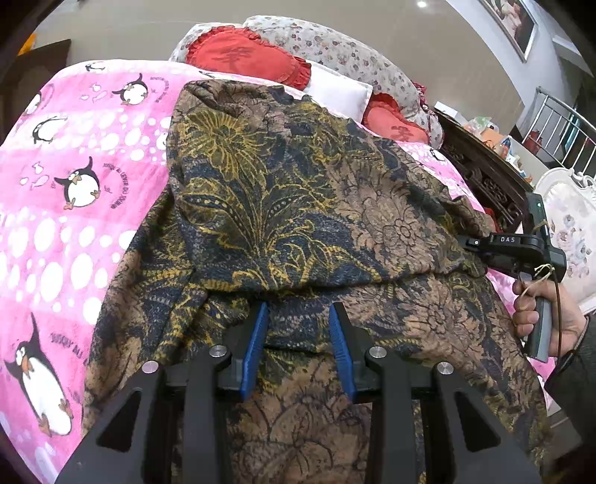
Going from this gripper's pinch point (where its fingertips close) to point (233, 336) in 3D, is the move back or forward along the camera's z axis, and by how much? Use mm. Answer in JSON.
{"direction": "back", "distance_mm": 46}

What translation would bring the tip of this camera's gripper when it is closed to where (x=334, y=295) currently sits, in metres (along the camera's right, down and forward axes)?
(0.023, -0.005, 0.010)

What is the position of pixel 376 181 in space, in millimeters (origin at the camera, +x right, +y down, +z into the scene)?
(89, -75, 241)

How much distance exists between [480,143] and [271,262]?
140.1 centimetres

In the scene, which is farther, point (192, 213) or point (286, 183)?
point (286, 183)

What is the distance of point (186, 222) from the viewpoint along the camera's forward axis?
11.8 cm

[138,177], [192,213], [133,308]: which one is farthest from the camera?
[138,177]

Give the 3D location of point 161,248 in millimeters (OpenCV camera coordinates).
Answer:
(-77, 1, 114)

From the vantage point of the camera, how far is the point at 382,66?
2.388ft

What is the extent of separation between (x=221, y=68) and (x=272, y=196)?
667 millimetres

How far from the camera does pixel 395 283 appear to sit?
17.1 cm

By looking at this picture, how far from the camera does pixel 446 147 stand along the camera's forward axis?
3.607 feet

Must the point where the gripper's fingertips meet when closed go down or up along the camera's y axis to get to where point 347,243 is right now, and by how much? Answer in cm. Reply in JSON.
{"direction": "up", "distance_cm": 3.8}

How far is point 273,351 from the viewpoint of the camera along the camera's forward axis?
0.359 ft

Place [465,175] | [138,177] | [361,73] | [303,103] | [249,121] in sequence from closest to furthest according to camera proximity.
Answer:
[138,177] < [249,121] < [303,103] < [361,73] < [465,175]

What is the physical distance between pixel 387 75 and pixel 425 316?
1066mm

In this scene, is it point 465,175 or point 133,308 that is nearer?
point 133,308

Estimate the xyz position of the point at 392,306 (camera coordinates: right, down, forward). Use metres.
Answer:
(0.068, 0.042, 0.152)

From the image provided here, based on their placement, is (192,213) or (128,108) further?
(128,108)

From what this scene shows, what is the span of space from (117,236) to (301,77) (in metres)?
0.753

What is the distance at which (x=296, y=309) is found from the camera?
5.02 inches

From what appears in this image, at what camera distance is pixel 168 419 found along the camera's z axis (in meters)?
0.050

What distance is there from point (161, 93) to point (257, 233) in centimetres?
20.5

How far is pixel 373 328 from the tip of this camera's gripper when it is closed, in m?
0.051

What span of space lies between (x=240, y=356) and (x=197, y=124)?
177 mm

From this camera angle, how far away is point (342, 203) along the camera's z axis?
0.195 m

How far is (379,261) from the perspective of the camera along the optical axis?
173mm
